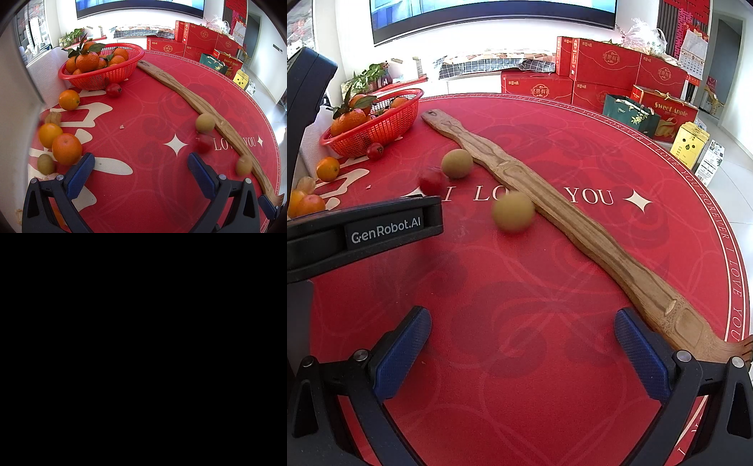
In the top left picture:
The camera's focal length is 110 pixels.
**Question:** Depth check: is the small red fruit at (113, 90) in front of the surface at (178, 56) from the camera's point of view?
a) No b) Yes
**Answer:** b) Yes

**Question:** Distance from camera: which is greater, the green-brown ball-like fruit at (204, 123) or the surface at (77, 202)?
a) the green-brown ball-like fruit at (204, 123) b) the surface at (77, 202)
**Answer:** a) the green-brown ball-like fruit at (204, 123)

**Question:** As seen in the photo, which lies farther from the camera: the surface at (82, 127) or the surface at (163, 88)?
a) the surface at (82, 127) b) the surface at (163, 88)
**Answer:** b) the surface at (163, 88)

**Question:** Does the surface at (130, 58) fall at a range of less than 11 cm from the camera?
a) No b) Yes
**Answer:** a) No

